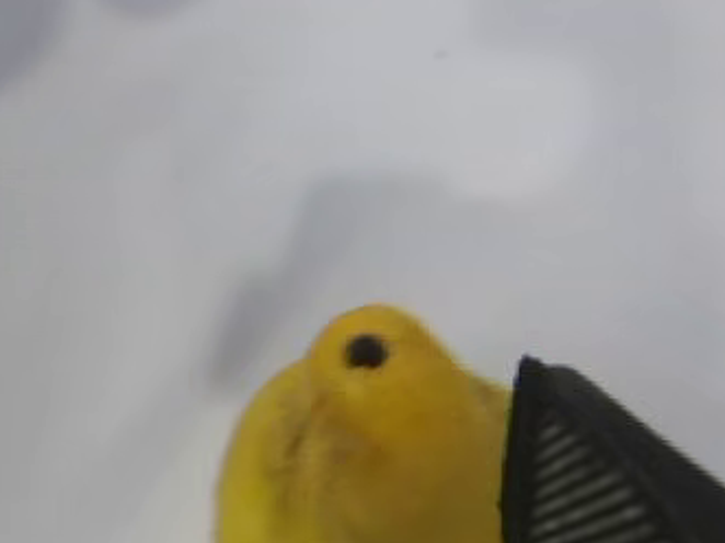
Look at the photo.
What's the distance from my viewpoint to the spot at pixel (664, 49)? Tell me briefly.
It's 0.279m away.
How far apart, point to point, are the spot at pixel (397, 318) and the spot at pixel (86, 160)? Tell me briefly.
I get 0.122m.
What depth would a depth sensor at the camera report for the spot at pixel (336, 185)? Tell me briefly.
Looks like 0.254m.
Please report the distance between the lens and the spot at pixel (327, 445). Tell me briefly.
About 0.157m.
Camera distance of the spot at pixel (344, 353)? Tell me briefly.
That's 0.154m.
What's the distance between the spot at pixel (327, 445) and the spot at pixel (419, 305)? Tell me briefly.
It's about 0.089m.
